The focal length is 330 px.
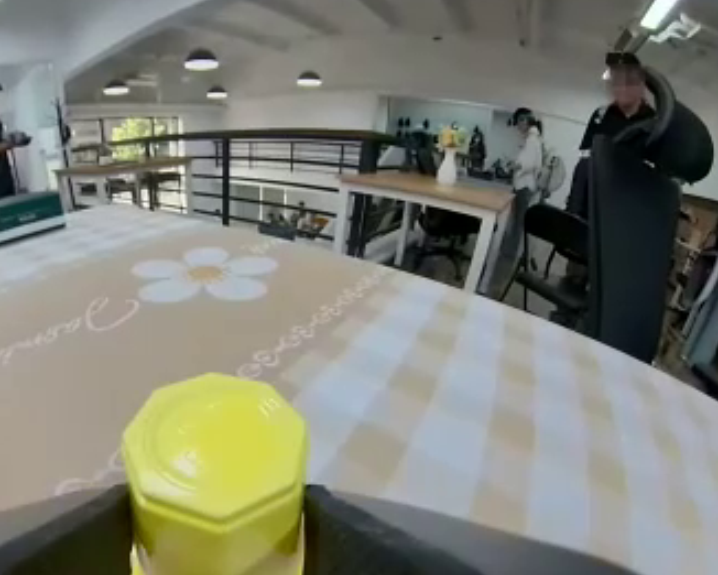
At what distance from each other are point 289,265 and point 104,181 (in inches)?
95.54

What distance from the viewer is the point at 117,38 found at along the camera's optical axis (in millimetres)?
2529

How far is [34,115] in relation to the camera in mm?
2668

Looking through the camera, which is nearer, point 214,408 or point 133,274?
point 214,408

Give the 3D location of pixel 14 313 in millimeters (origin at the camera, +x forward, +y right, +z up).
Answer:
(198, -313, -16)

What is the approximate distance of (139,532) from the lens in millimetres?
70

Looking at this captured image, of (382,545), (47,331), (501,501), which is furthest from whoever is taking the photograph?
(47,331)

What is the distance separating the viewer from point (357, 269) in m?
0.43

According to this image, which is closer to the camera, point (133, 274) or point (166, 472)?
point (166, 472)

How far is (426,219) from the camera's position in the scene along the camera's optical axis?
2.90 meters

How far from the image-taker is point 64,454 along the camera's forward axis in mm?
108

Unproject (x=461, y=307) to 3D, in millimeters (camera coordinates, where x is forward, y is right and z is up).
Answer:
(378, 110, -20)

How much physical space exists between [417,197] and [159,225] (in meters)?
1.29

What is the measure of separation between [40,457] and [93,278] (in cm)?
25.7

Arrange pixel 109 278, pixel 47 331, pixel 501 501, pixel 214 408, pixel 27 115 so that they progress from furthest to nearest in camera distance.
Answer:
pixel 27 115
pixel 109 278
pixel 47 331
pixel 501 501
pixel 214 408

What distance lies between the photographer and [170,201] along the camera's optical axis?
3.45m

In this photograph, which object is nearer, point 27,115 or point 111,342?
point 111,342

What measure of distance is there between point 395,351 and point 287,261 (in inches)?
8.19

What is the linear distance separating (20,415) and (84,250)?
0.35m

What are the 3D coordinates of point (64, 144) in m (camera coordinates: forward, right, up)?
(3.099, -3.603, 2.100)

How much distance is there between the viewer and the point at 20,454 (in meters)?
0.10

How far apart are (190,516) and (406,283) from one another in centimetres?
36.5

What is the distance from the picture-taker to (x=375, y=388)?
0.22 m
